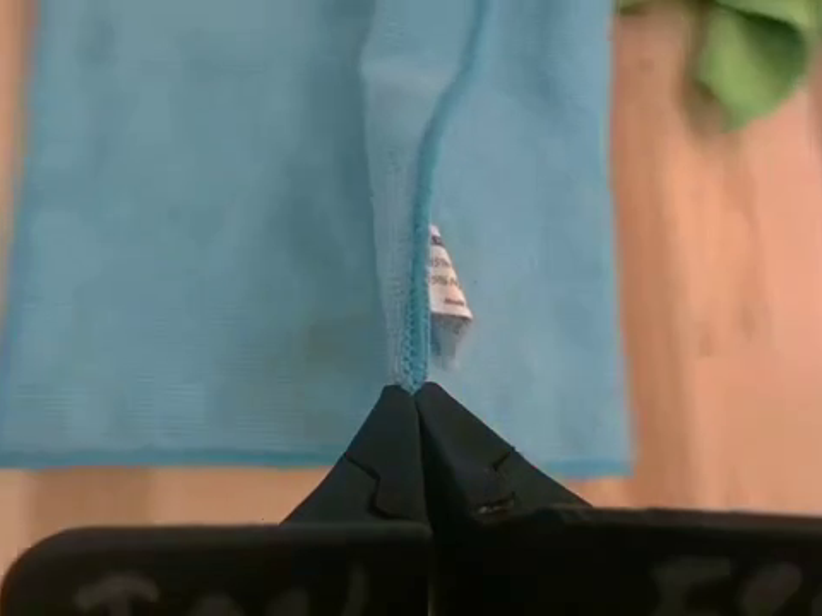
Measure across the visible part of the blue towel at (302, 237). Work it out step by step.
Physical size ≈ 22.8 cm
Edges: (14, 237), (612, 237)
Size in the image = 612 - 14 = 598 px
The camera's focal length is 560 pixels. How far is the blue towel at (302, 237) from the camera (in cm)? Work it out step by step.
Distance = focal length · physical size / size in the image = 560 · 22.8 / 598 = 21.4 cm
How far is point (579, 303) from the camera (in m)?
0.23
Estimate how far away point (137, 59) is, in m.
0.20
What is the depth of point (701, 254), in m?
0.25
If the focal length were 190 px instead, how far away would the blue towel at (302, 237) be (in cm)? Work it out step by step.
Distance = focal length · physical size / size in the image = 190 · 22.8 / 598 = 7.2 cm
